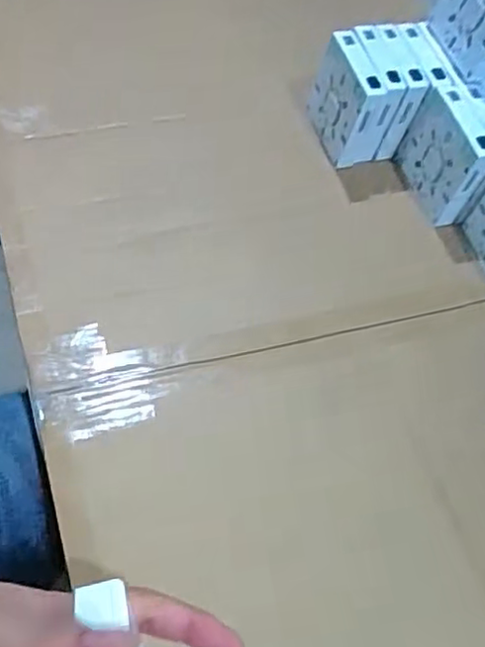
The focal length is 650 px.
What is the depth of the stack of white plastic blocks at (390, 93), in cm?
60.7
